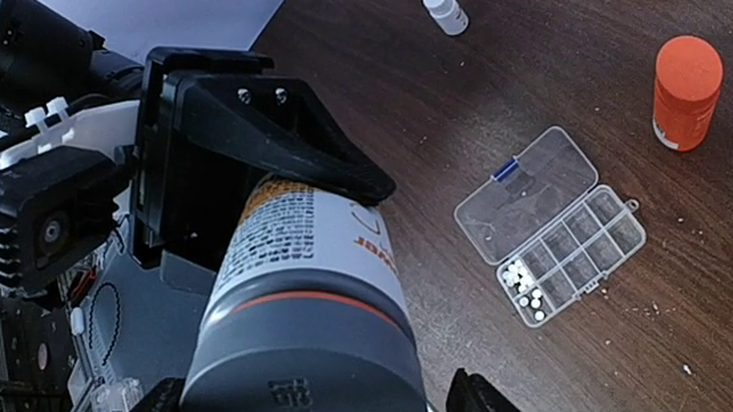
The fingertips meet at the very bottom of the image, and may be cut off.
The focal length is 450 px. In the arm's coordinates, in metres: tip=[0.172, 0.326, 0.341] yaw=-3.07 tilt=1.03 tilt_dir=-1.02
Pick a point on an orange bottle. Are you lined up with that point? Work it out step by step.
Orange bottle: at (689, 71)
Going straight down, the gripper lands at: (320, 402)
Gap right in the picture ≈ 0.157 m
Gap up in the picture ≈ 0.161 m
Picture right, in the arm's axes = (cos(yaw), sin(yaw)) = (cos(-3.07), sin(-3.07)) = (-0.997, -0.072)
Picture up, in the arm's axes = (-sin(yaw), cos(yaw)) = (0.072, -0.997)
Move = gap right * picture right + gap up * picture up = 0.157 * (-0.997, -0.072) + 0.161 * (0.072, -0.997) = (-0.145, -0.172) m
New position = tip + move = (0.172, 0.326) + (-0.145, -0.172) = (0.027, 0.154) m
Length of the move = sqrt((-0.145)^2 + (-0.172)^2) = 0.225 m
Lined up (within 0.02 m)? 0.225 >= 0.02, so no
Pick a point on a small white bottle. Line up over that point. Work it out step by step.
Small white bottle: at (438, 1)
Going straight down, the gripper lands at: (320, 402)
Gap right in the picture ≈ -0.032 m, ignoring height (the point only appears right of the landing spot because of the viewpoint)
Gap up in the picture ≈ 0.356 m
Picture right, in the arm's axes = (cos(yaw), sin(yaw)) = (cos(-3.07), sin(-3.07)) = (-0.997, -0.072)
Picture up, in the arm's axes = (-sin(yaw), cos(yaw)) = (0.072, -0.997)
Move = gap right * picture right + gap up * picture up = -0.032 * (-0.997, -0.072) + 0.356 * (0.072, -0.997) = (0.058, -0.353) m
New position = tip + move = (0.172, 0.326) + (0.058, -0.353) = (0.230, -0.027) m
Length of the move = sqrt(0.058^2 + (-0.353)^2) = 0.358 m
Lined up to begin with (within 0.02 m)? 0.358 >= 0.02, so no
